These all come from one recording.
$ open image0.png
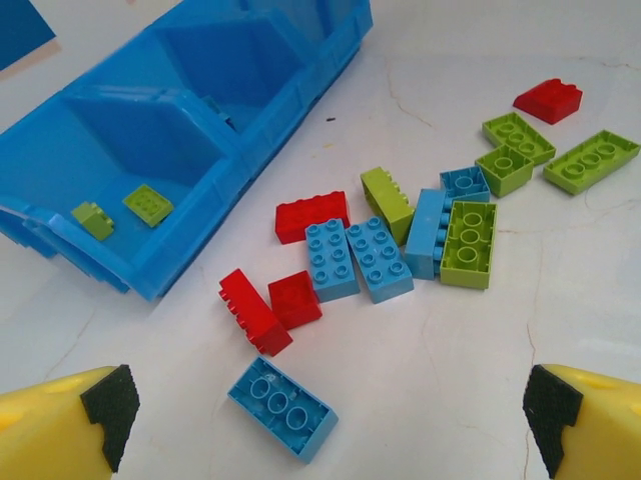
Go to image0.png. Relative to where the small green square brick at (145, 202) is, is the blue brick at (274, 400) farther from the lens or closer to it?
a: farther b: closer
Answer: b
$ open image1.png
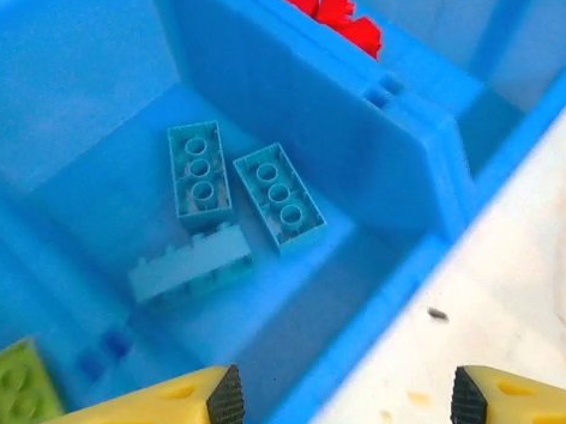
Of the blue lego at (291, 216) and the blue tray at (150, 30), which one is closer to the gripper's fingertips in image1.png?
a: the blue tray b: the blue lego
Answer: b
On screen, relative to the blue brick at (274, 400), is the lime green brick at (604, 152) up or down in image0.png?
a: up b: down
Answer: a
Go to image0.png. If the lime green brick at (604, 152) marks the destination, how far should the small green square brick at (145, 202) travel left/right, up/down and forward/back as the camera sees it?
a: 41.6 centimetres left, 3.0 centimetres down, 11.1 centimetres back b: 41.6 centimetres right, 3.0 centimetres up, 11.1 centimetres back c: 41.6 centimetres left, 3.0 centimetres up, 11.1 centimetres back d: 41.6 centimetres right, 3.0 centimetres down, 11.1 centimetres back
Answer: b
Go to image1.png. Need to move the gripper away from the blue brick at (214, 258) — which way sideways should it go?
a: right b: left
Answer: a
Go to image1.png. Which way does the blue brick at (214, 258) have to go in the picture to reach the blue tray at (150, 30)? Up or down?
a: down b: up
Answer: b
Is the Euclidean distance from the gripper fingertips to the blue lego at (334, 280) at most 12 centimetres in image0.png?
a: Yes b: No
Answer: b
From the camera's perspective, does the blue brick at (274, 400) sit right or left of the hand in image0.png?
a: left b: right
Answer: a
